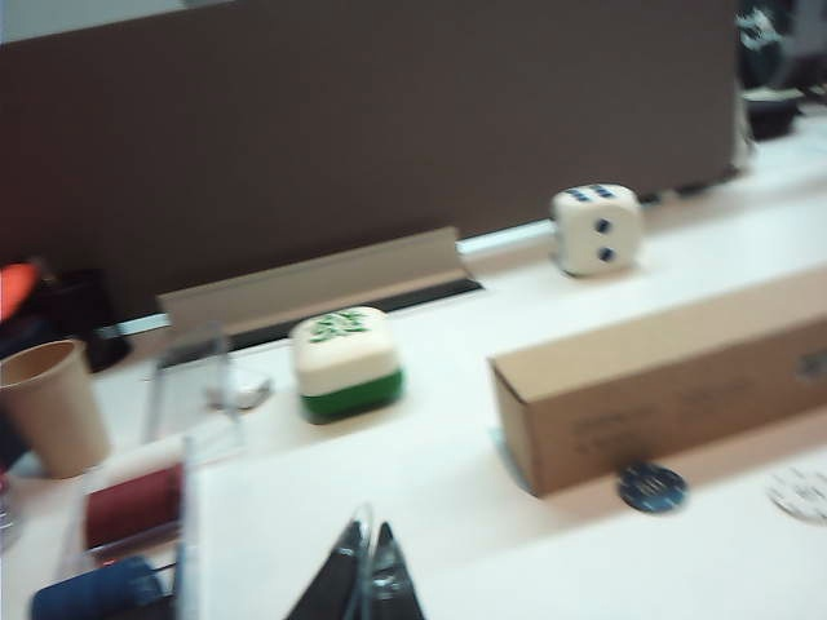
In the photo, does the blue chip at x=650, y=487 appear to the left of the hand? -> no
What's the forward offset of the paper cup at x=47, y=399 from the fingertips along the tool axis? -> 29.0 centimeters
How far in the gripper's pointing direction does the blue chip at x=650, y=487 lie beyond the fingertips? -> 18.8 centimeters
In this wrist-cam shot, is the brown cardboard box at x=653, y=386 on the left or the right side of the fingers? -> right
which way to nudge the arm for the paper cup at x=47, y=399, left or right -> left
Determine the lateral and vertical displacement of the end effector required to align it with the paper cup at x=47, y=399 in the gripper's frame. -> 27.8 centimeters to the left, then 19.4 centimeters down
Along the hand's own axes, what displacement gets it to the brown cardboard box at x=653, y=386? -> 14.2 centimeters to the right, then 12.8 centimeters down, then 21.9 centimeters forward
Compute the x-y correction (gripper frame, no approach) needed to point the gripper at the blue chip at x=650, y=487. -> 14.0 centimeters to the right, then 17.8 centimeters down
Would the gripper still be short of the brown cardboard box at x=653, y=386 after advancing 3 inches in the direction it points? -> yes
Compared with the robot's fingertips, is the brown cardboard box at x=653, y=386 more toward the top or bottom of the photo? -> top
